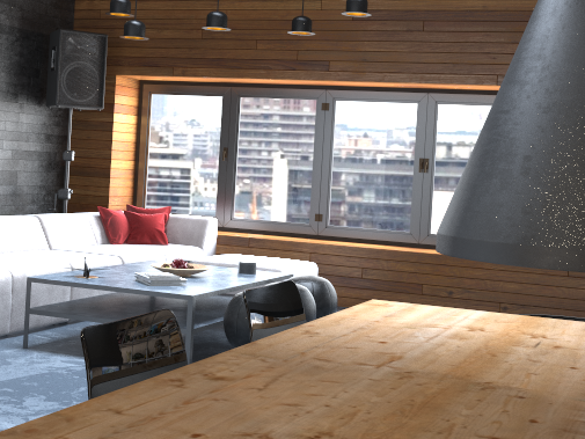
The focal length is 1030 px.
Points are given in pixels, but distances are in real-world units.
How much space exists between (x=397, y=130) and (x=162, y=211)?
2.24 metres

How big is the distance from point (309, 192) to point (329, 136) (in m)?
0.56

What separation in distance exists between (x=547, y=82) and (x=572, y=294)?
4303mm

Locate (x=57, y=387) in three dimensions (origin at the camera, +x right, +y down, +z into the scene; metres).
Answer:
(-1.20, 0.85, 5.28)

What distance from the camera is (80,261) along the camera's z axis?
7302 mm

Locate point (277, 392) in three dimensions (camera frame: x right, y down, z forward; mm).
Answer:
(-32, 361, 2173)

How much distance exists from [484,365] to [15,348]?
424cm

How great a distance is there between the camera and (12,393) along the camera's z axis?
5.09 m

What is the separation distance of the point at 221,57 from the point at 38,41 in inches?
66.4

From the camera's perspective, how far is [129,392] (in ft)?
6.86

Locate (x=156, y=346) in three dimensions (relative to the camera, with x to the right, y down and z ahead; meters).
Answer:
(-0.33, 0.31, 2.50)

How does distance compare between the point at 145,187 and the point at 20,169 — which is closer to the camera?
the point at 20,169

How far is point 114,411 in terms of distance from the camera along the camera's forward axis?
1.93 metres

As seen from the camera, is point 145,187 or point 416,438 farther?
point 145,187

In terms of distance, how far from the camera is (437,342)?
2933 millimetres

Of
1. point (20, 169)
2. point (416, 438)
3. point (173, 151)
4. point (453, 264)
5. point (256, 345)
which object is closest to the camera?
point (416, 438)

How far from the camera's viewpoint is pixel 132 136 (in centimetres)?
1008

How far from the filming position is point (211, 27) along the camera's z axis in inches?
289

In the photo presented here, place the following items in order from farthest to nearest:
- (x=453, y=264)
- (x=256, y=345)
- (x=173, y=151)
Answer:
(x=173, y=151), (x=453, y=264), (x=256, y=345)

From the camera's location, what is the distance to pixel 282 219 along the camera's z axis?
9.65 metres

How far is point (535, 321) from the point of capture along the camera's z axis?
11.4ft

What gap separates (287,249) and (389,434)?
23.8 ft
